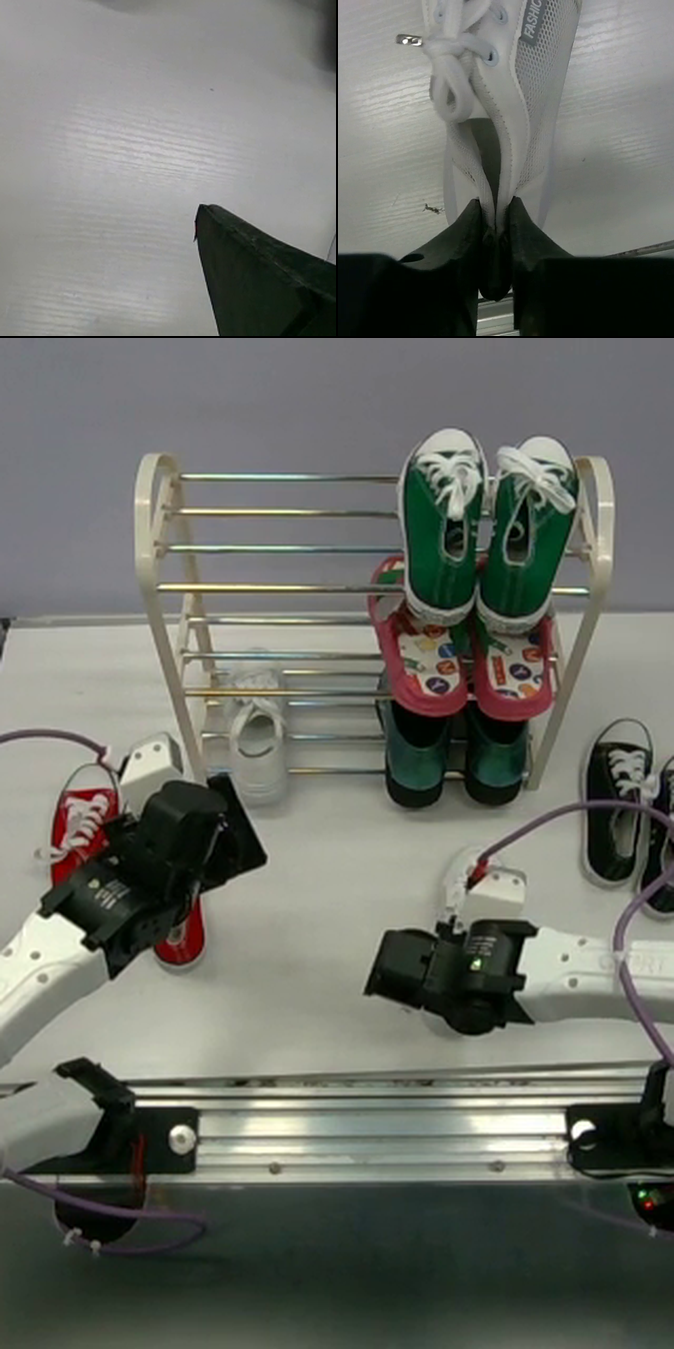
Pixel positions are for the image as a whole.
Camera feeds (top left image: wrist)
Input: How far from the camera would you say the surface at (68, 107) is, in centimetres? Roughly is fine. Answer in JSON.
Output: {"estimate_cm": 30}
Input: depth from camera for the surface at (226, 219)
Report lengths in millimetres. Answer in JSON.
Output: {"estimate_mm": 131}
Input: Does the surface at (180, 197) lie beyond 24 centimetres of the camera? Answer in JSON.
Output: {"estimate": true}
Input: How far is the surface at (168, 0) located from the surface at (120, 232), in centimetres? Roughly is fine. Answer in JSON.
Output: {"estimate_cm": 16}
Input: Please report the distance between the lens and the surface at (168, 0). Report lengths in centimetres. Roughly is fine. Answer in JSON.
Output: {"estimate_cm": 33}
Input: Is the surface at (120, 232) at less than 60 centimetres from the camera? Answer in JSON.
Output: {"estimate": true}
